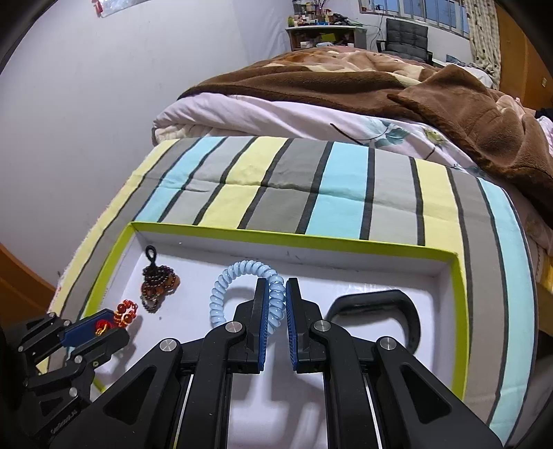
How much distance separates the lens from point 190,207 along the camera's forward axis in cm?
21.5

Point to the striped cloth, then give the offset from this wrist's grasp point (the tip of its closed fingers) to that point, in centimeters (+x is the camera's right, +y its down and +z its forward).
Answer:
[328,187], offset (4.9, -7.9, 6.3)

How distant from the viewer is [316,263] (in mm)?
145

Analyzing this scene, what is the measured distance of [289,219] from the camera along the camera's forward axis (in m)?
0.181

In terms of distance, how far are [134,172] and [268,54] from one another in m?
1.935

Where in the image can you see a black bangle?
[397, 304]

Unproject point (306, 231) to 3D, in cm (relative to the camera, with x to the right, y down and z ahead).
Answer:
(2.6, -0.1, 17.2)

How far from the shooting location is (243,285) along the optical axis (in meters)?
0.153

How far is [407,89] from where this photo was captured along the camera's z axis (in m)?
0.360

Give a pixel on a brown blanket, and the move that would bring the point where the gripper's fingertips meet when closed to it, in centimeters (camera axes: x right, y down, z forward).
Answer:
(415, 86), offset (35.3, -40.3, 22.4)

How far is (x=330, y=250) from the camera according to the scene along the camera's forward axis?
0.440ft

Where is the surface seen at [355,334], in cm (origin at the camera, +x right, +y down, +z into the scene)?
(5.1, 6.6, 11.9)

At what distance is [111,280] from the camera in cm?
15.5

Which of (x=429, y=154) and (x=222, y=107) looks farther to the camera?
(x=222, y=107)

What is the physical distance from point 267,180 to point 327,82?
0.443 metres

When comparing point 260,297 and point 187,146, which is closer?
point 260,297

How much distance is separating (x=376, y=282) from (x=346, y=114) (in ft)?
1.090

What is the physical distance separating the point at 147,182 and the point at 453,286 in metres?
0.365

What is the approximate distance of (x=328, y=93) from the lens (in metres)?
0.462

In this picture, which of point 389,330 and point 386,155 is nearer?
point 389,330

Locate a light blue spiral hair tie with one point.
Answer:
(238, 276)
